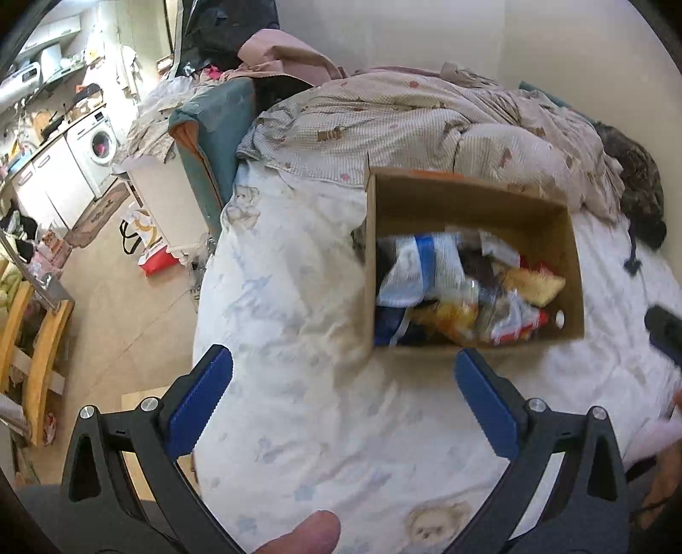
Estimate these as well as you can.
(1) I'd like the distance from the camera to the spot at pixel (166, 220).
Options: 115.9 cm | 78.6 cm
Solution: 78.6 cm
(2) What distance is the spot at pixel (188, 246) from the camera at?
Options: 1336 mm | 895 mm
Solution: 895 mm
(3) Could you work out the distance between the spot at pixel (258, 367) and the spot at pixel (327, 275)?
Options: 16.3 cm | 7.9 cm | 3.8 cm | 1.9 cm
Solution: 16.3 cm
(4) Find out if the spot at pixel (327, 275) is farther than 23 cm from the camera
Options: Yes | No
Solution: Yes
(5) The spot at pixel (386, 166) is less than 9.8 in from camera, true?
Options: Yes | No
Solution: No
